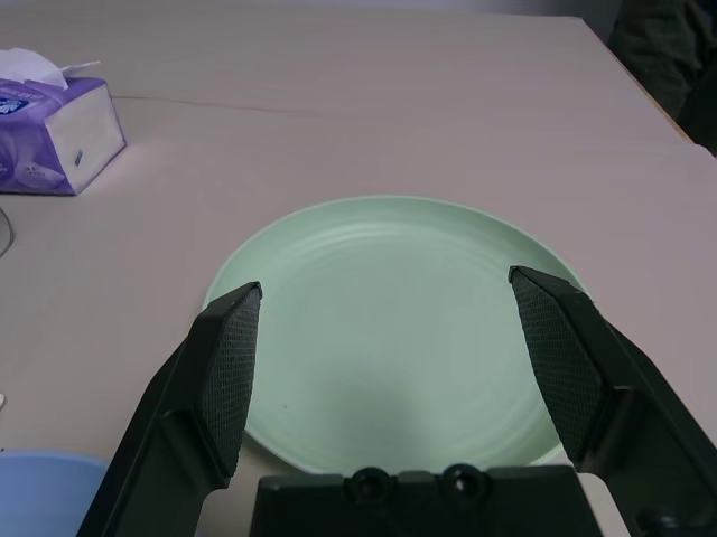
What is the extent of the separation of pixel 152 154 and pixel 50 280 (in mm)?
162

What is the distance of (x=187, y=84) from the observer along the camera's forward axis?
0.519 metres

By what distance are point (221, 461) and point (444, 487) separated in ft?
0.158

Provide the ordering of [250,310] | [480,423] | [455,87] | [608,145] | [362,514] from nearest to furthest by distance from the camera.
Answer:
1. [362,514]
2. [250,310]
3. [480,423]
4. [608,145]
5. [455,87]

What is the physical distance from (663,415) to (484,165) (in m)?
0.342

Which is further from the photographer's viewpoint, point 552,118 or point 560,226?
point 552,118

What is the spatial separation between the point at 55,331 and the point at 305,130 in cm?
28.2

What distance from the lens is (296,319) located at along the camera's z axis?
24.2cm

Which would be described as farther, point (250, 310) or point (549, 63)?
point (549, 63)

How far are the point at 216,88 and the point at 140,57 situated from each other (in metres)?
0.172

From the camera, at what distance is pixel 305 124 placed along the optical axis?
44.1 centimetres

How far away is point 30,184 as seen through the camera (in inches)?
13.16

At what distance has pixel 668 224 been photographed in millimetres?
326

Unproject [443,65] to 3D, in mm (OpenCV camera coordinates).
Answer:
(121, -272, 587)

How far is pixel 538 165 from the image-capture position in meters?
0.389

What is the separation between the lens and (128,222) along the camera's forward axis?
1.036ft

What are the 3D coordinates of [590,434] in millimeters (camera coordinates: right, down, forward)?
(46, 32, 84)

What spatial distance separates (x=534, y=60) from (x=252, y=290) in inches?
24.91

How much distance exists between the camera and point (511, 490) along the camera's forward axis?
0.061 meters

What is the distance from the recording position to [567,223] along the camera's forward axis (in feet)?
1.064

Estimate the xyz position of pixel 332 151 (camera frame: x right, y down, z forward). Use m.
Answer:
(-0.018, -0.105, 0.398)

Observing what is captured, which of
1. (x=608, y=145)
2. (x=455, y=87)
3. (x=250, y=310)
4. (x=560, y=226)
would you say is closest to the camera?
(x=250, y=310)

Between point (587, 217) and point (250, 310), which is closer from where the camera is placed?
point (250, 310)
